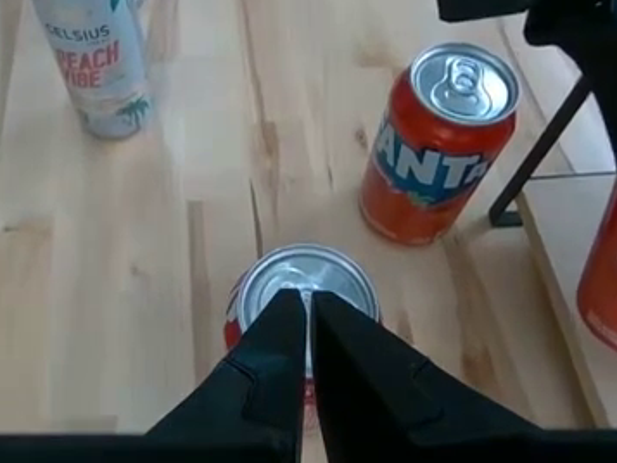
What's the z-distance of the point at (x=104, y=175) from the camera?
37.8cm.
What's the z-distance of the point at (x=339, y=175) from the camera?
39.6cm.
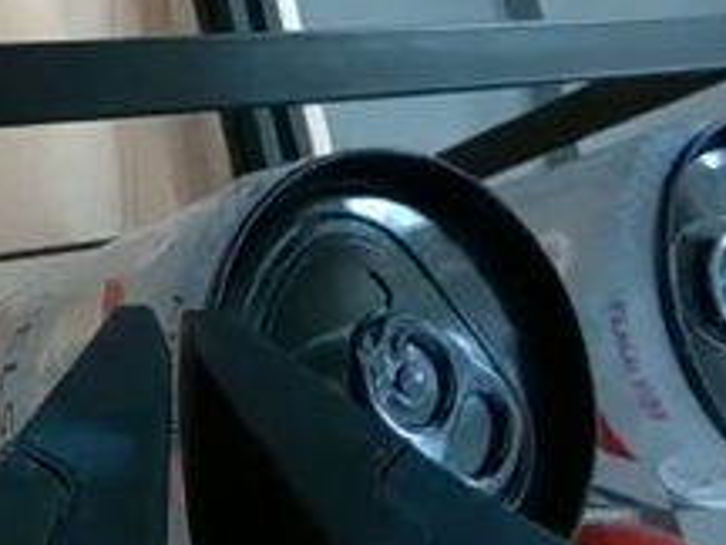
What's the z-distance of the point at (x=431, y=82) from the camera?
17.1cm.
What's the z-distance of the point at (x=310, y=405) from the camera?
8.5cm.
